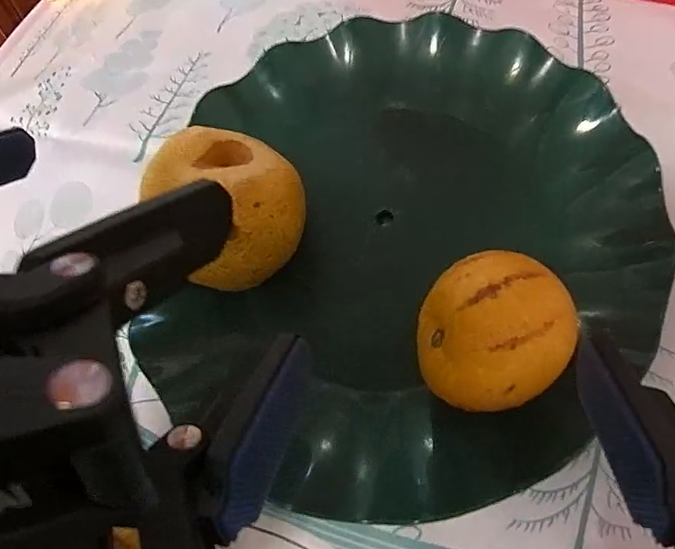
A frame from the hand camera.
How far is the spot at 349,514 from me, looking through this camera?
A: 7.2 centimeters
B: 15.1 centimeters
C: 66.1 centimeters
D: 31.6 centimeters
B
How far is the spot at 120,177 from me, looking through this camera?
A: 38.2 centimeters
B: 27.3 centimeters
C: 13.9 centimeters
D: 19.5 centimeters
B
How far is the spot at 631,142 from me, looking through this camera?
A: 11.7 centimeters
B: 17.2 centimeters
B
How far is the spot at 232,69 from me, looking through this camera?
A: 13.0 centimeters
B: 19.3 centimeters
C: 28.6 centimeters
C
